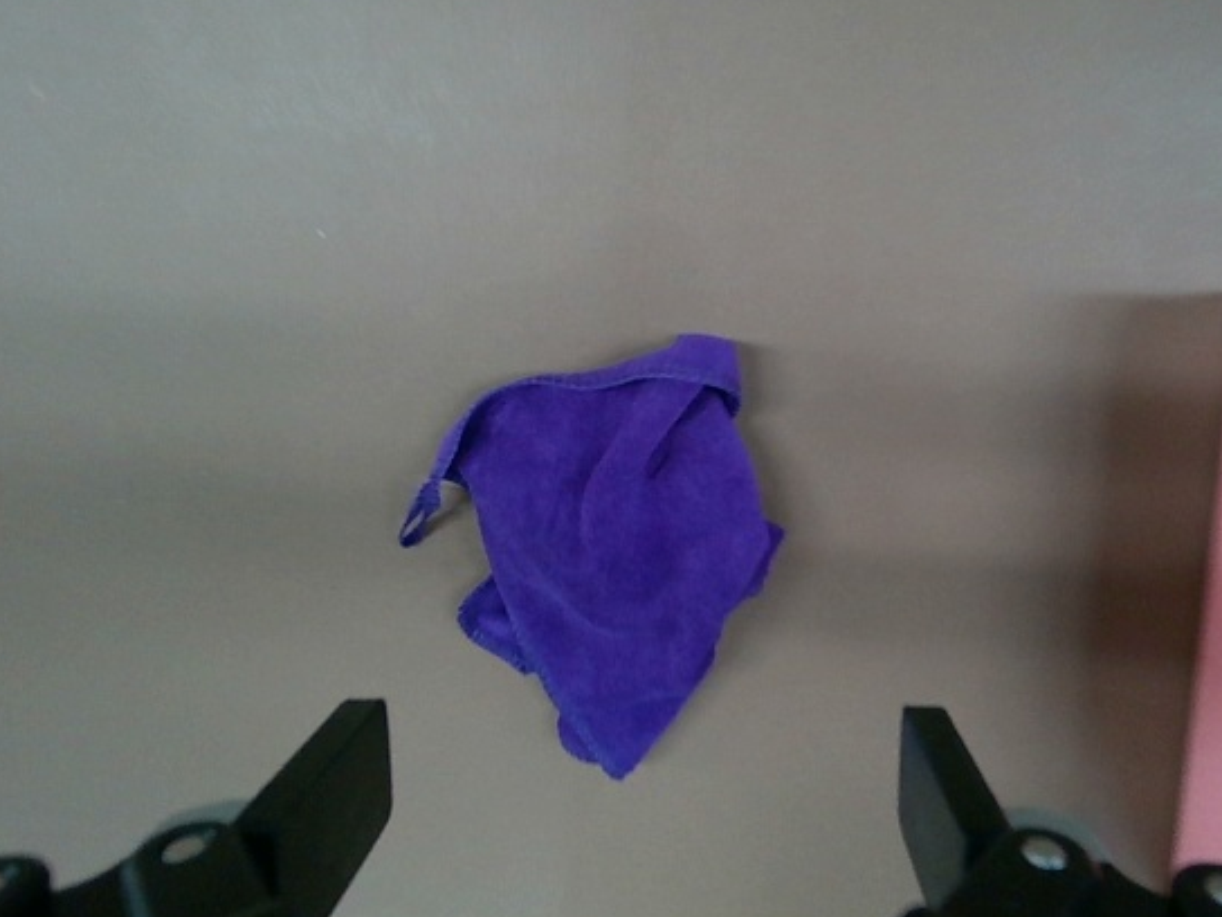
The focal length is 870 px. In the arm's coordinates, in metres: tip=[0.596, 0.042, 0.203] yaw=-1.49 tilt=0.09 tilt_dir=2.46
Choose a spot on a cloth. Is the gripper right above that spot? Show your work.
Cloth: at (616, 547)
Going straight down, the gripper lands at: (708, 472)
Gap right in the image ≈ -0.037 m
Gap up in the image ≈ -0.031 m
Image right, in the arm's axes = (cos(yaw), sin(yaw)) = (cos(-1.49), sin(-1.49)) = (0.081, -0.997)
Image up, in the arm's axes = (-sin(yaw), cos(yaw)) = (0.997, 0.081)
Move = gap right * image right + gap up * image up = -0.037 * (0.081, -0.997) + (-0.031) * (0.997, 0.081) = (-0.034, 0.034) m
New position = tip + move = (0.596, 0.042) + (-0.034, 0.034) = (0.562, 0.076) m
Length of the move = sqrt((-0.034)^2 + 0.034^2) = 0.048 m
Lined up (within 0.02 m)? 0.048 >= 0.02, so no
